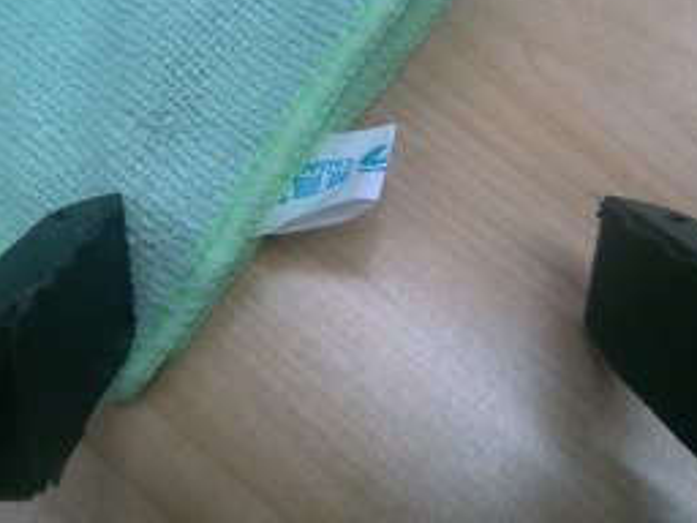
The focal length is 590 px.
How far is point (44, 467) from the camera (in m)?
0.07
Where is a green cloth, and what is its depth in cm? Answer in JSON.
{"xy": [121, 31], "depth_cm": 10.1}
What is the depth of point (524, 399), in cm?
9.7
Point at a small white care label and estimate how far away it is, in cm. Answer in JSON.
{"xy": [333, 192], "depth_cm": 8.9}
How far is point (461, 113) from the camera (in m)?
0.12
